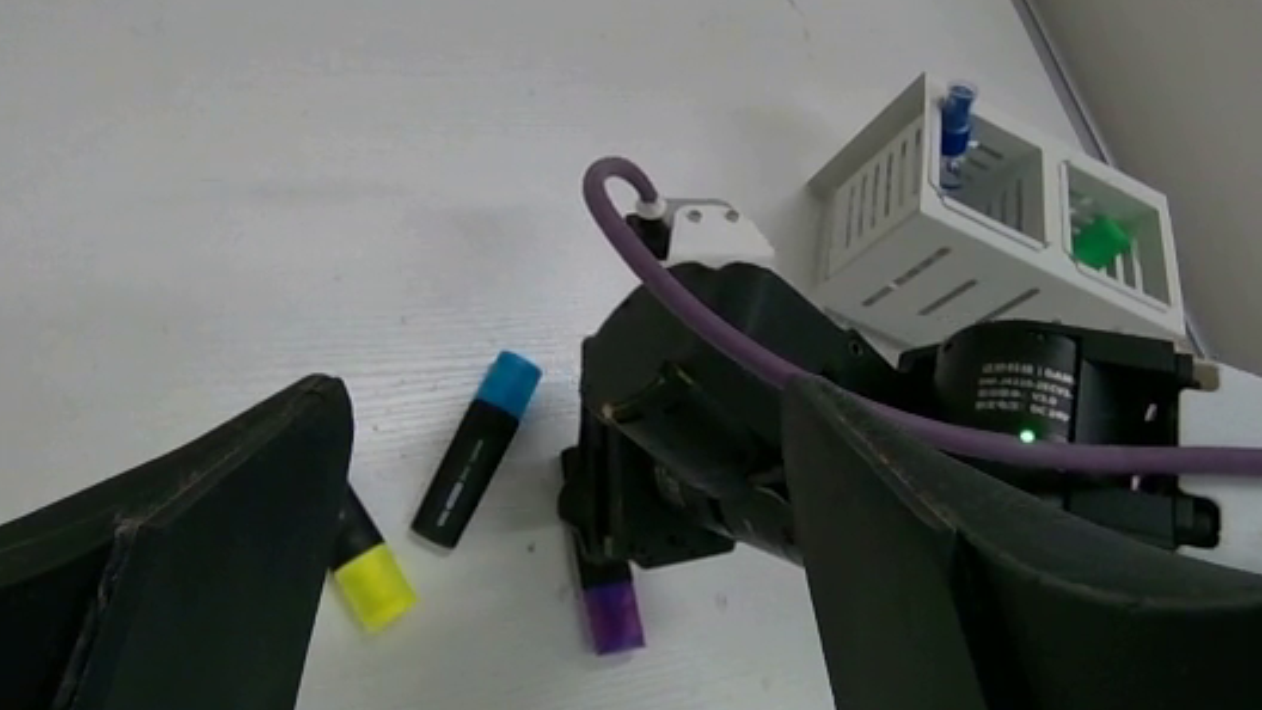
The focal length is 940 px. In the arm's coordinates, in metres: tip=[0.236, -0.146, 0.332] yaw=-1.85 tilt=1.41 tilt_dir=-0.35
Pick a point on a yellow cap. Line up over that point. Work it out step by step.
Yellow cap: pixel (371, 582)
Spot straight below the gripper: (319, 657)
Gap right in the image ≈ 0.018 m
Gap up in the image ≈ 0.031 m
Image right, in the arm's axes = (cos(yaw), sin(yaw)) = (cos(-1.85), sin(-1.85)) = (-0.276, -0.961)
Image up, in the arm's axes = (-sin(yaw), cos(yaw)) = (0.961, -0.276)
Move = gap right · image right + gap up · image up = 0.018 · (-0.276, -0.961) + 0.031 · (0.961, -0.276) = (0.025, -0.026) m
Goal = tip + move = (0.236, -0.146) + (0.025, -0.026) = (0.261, -0.172) m
Distance to move = √(0.025² + (-0.026)²) = 0.036 m
Already lined up (within 0.02 m)? 0.036 ≥ 0.02, so no
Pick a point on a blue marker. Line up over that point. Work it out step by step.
Blue marker: pixel (488, 426)
Spot straight below the gripper: (319, 657)
Gap right in the image ≈ 0.067 m
Gap up in the image ≈ 0.111 m
Image right, in the arm's axes = (cos(yaw), sin(yaw)) = (cos(-1.85), sin(-1.85)) = (-0.276, -0.961)
Image up, in the arm's axes = (-sin(yaw), cos(yaw)) = (0.961, -0.276)
Move = gap right · image right + gap up · image up = 0.067 · (-0.276, -0.961) + 0.111 · (0.961, -0.276) = (0.088, -0.095) m
Goal = tip + move = (0.236, -0.146) + (0.088, -0.095) = (0.324, -0.241) m
Distance to move = √(0.088² + (-0.095)²) = 0.129 m
Already lined up (within 0.02 m)? 0.129 ≥ 0.02, so no
